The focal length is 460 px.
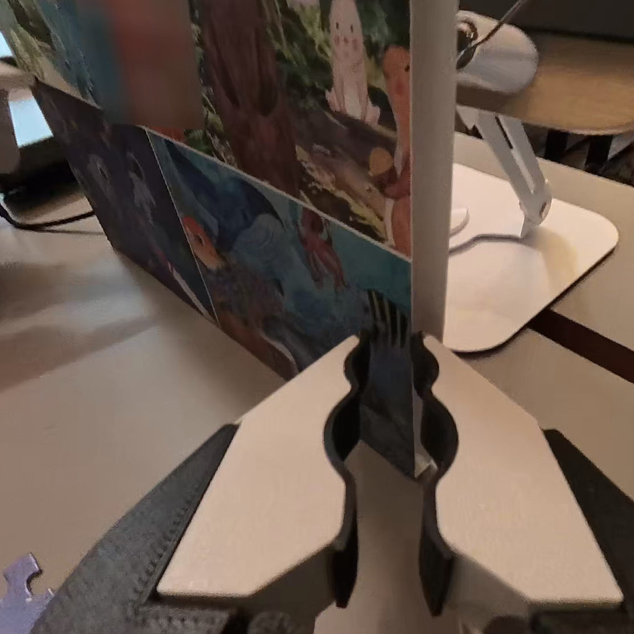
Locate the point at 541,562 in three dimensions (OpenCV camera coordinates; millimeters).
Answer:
(33, 36, 59)

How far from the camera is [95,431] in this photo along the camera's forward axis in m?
0.24

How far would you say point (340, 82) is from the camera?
112 millimetres

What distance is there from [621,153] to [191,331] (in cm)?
200.6

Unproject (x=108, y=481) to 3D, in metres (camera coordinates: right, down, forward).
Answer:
(-0.091, 0.076, 0.216)

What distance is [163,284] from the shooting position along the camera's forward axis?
31.5cm

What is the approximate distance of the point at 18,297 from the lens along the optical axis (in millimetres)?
342

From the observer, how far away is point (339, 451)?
101 millimetres

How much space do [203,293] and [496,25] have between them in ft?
0.60

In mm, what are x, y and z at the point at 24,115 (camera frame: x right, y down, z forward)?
(-259, -175, 506)

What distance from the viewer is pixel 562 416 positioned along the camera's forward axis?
19.1 centimetres

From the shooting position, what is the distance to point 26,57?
0.28 m

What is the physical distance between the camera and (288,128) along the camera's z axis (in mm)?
135

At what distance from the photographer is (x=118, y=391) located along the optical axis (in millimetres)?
258
